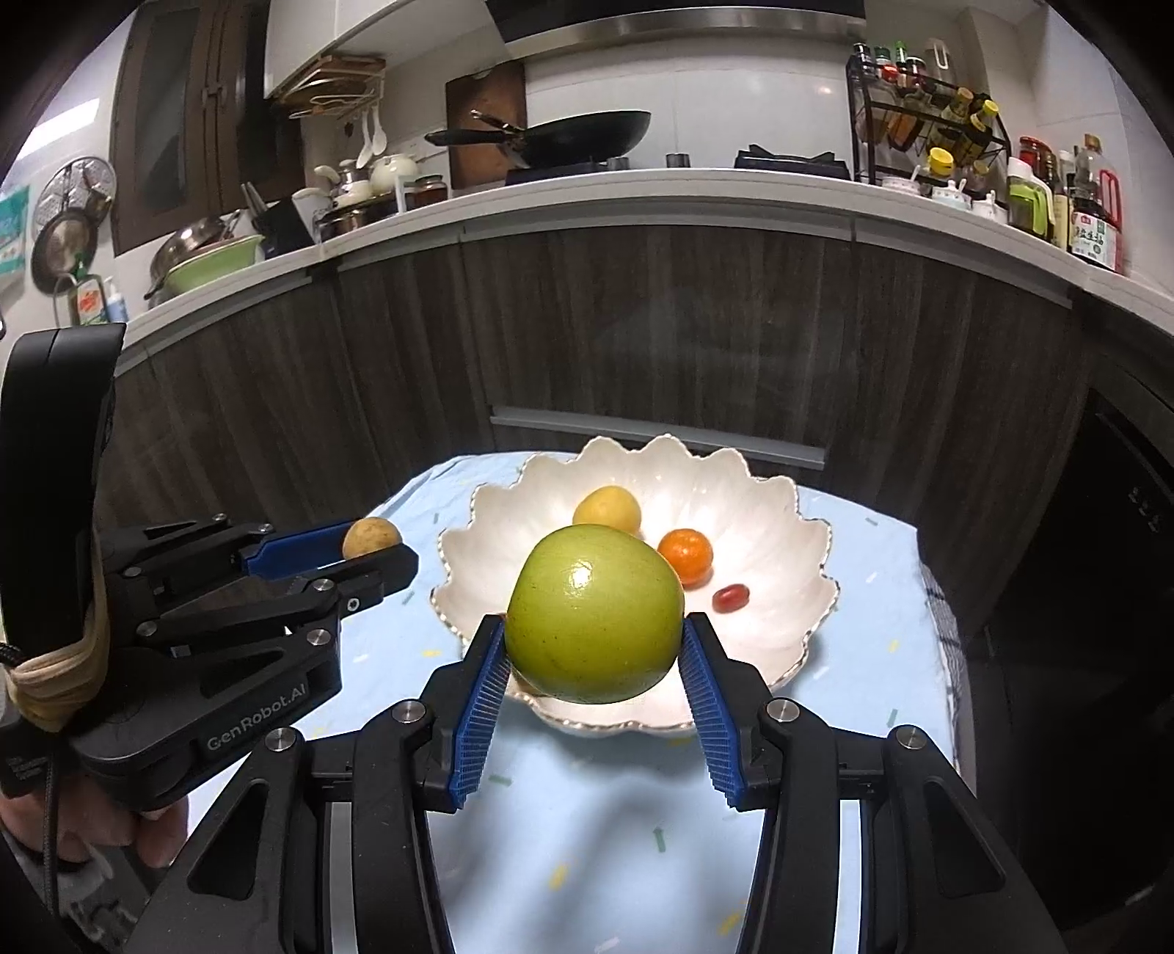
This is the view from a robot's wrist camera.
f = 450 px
Query: Would the left arm have the shorter reach to the white scalloped bowl at pixel (772,551), if arms stood at the photo's left and right edges?
Result: no
Query: When painting this scene from back to front, would the wok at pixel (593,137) be painted after the lemon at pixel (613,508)?
Result: no
Query: Would the test x < width / 2 evaluate to true for the white scalloped bowl at pixel (772,551)?
Result: no
Query: In a depth image where larger numbers mean farther from the camera, which would have the smaller value, the green apple or the wok?
Result: the green apple
Query: Viewed upside down, would the lemon look higher in the photo than the wok?
Result: yes
Query: Once the picture is rotated 180 degrees, which would have the larger top-origin y pixel value, the lemon or the wok?
Result: the wok
